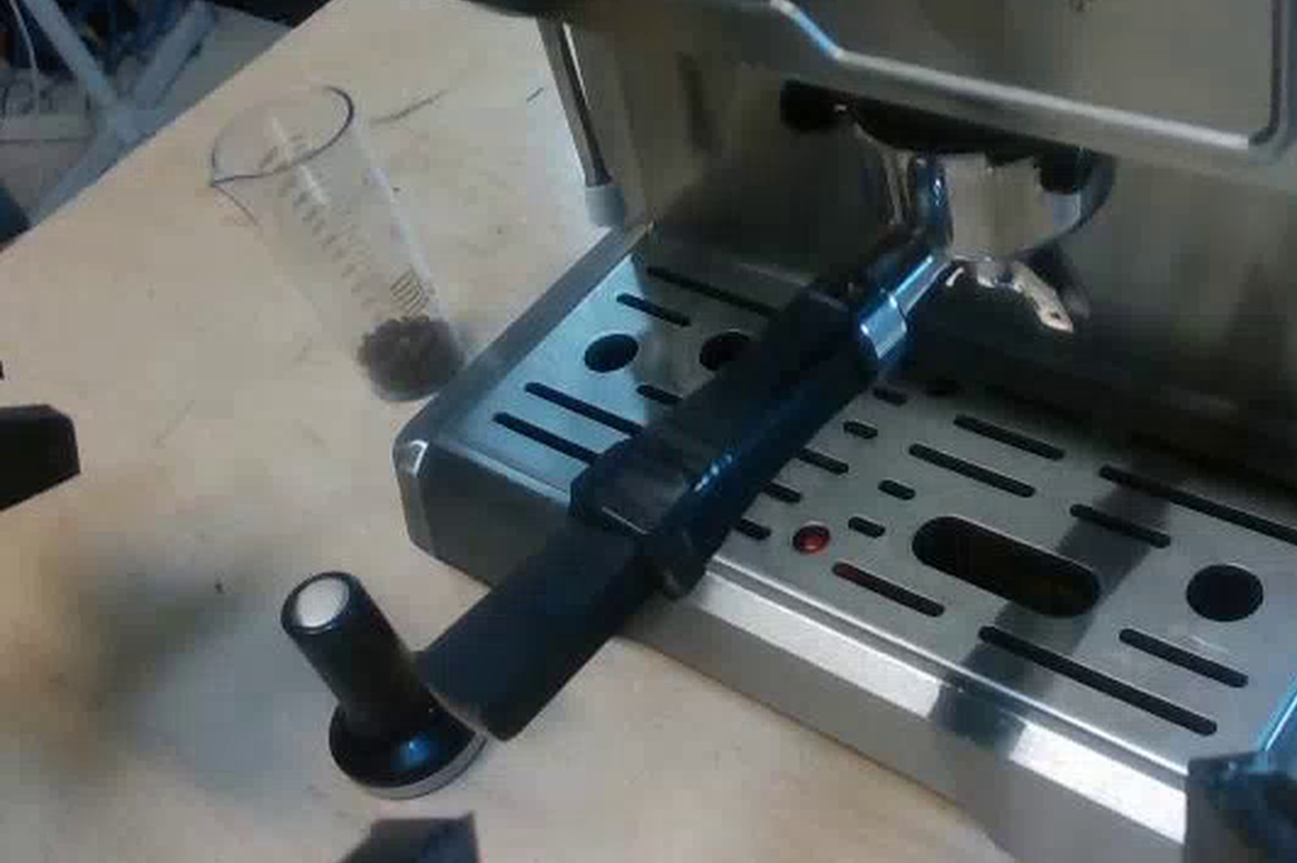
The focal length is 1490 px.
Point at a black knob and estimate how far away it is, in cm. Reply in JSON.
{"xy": [366, 669], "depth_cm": 44.5}
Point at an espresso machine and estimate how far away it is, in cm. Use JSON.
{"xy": [1049, 98], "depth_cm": 23.5}
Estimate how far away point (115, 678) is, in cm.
53.3
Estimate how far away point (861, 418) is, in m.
0.46
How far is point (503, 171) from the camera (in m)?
0.69
